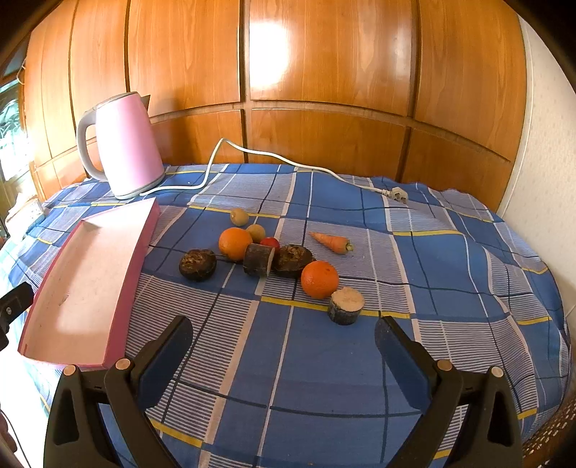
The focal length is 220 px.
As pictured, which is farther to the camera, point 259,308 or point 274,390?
point 259,308

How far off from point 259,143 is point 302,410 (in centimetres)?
52.1

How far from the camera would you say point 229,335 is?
7.34 inches

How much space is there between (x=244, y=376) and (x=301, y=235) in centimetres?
20.0

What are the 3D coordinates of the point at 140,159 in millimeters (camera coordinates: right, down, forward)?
(-306, -197, 375)

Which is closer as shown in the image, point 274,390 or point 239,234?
point 274,390

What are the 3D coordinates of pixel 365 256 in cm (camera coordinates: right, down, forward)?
(10.7, 0.7, 27.5)

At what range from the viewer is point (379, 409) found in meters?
0.129

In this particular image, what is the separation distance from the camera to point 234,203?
1.196 feet

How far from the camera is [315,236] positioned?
0.294 metres

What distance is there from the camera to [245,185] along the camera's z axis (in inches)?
16.46

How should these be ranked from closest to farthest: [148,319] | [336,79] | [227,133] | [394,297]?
1. [148,319]
2. [394,297]
3. [336,79]
4. [227,133]

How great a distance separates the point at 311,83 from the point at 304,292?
42.6 centimetres

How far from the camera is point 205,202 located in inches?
14.41

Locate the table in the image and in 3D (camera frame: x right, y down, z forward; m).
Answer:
[360,360], at (0.068, 0.095, 0.168)

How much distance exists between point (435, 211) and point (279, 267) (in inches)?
14.08

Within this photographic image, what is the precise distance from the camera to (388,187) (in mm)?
439

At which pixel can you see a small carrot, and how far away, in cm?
(331, 241), 27.6 cm

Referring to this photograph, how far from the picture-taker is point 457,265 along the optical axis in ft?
0.839
